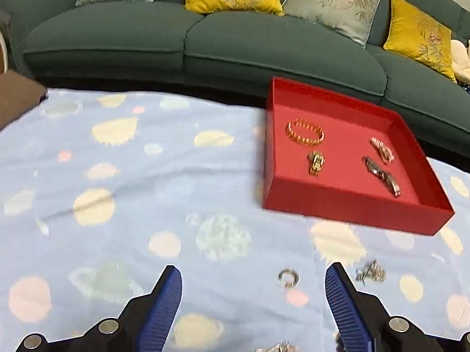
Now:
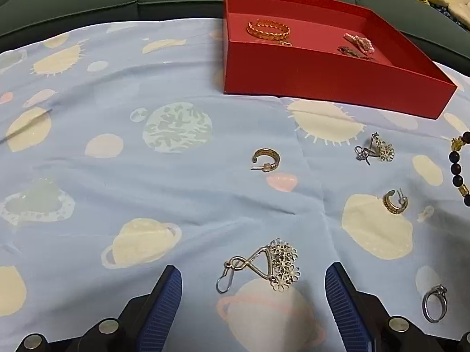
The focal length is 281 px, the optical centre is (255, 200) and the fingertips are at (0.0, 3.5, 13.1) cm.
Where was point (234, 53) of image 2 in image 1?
[276, 185]
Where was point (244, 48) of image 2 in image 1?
[286, 184]
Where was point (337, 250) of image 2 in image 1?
out of view
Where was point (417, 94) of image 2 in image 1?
[419, 219]
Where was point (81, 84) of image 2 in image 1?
[143, 175]
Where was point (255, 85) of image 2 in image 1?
[288, 207]
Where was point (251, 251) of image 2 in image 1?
[269, 346]
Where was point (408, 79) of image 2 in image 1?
[412, 210]
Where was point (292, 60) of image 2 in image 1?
[320, 190]
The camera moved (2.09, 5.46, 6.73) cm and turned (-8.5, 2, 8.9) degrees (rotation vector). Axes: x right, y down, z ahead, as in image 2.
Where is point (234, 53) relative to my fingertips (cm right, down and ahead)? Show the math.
In image 1: (276, 185)
Lens distortion: too large to triangulate
Estimated depth ≈ 18.9 cm
Right of the camera ≈ -1.6 cm
Down from the camera ≈ -11.0 cm
From the fingertips = (right, down, depth) - fingertips = (-1.6, -11.0, 18.9) - (0.0, 3.5, 13.1) = (-1.6, -14.5, 5.8) cm
Between the fingers? no
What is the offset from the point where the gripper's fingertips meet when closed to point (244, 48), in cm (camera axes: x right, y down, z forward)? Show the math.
In image 1: (286, 184)
Lens distortion: too large to triangulate
Estimated depth ≈ 18.7 cm
Right of the camera ≈ -0.8 cm
Down from the camera ≈ -11.3 cm
From the fingertips = (right, down, depth) - fingertips = (-0.8, -11.3, 18.7) - (0.0, 3.5, 13.1) = (-0.8, -14.8, 5.6) cm
Between the fingers? no
